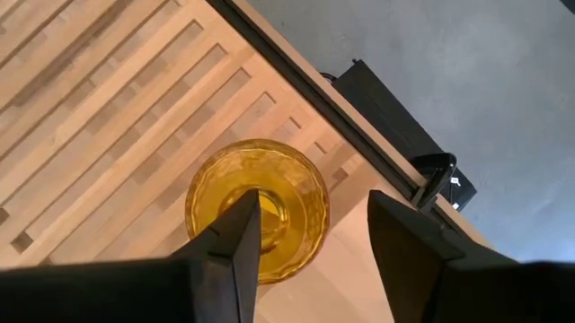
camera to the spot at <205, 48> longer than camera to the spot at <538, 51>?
No
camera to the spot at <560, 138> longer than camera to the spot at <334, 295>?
Yes
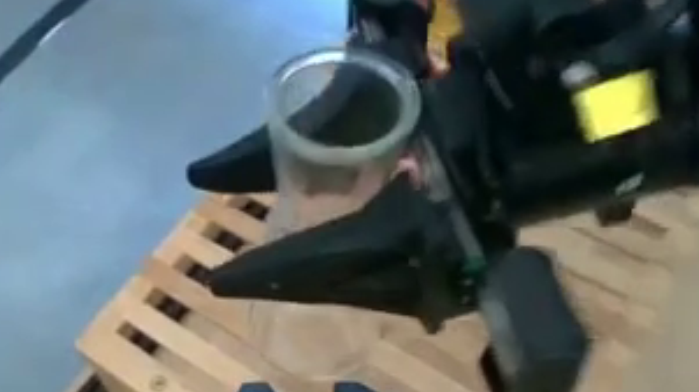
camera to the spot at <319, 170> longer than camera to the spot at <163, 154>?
No
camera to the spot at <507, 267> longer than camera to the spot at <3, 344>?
No
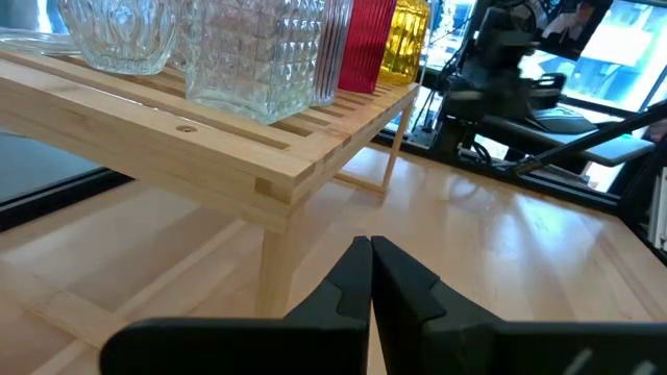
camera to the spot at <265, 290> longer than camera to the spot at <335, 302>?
Yes
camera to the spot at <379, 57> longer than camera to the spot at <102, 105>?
Yes
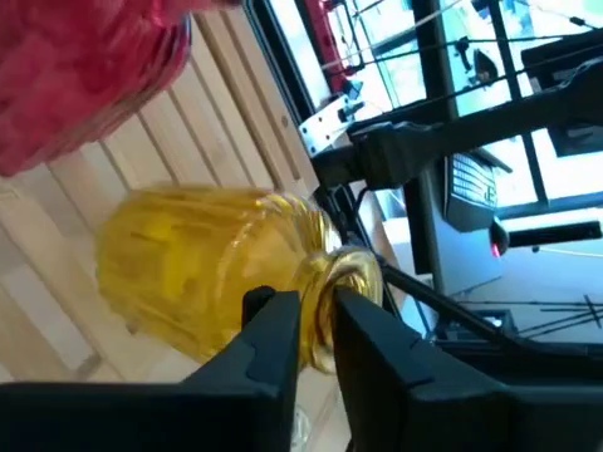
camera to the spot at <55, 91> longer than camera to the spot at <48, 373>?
No
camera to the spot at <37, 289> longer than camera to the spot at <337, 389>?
No
